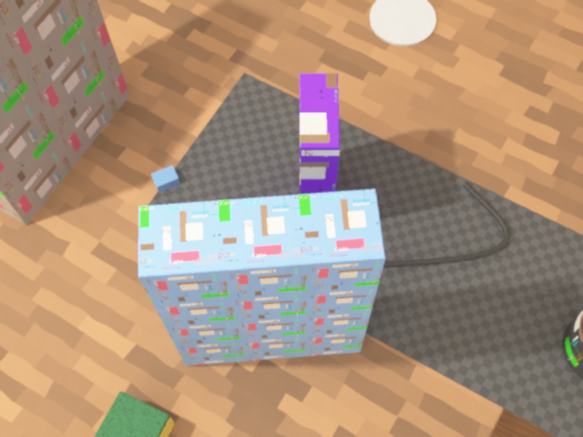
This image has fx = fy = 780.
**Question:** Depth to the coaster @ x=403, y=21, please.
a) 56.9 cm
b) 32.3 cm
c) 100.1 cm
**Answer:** c)

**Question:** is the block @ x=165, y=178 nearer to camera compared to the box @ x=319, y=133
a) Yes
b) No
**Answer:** b)

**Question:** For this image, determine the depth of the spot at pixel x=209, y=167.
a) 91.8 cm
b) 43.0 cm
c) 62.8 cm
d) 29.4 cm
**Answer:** a)

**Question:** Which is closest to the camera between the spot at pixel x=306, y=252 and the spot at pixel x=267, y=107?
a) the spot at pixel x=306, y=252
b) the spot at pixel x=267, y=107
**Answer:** a)

